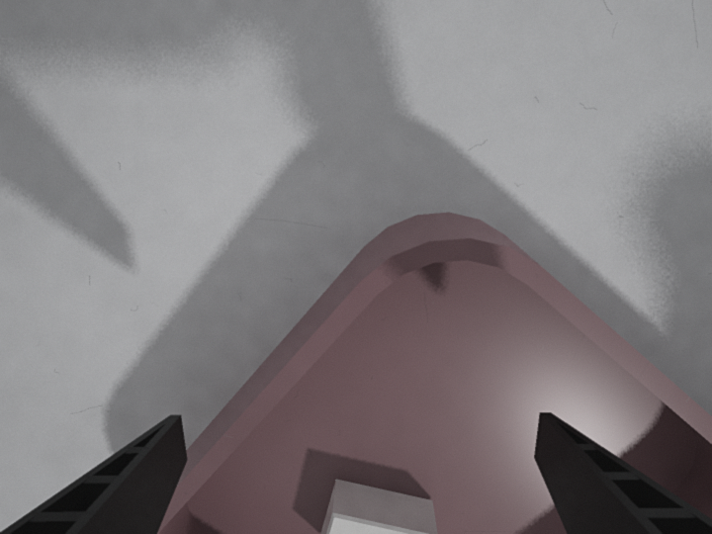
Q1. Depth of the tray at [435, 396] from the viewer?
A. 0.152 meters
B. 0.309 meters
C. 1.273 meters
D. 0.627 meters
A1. A

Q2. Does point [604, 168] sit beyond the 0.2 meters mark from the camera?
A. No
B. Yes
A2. A

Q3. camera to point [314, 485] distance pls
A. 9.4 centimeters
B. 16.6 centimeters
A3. B

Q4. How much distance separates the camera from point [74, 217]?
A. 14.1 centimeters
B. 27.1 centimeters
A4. A

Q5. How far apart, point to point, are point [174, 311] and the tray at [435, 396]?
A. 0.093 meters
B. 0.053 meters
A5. A

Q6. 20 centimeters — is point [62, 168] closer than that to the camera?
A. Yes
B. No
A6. A

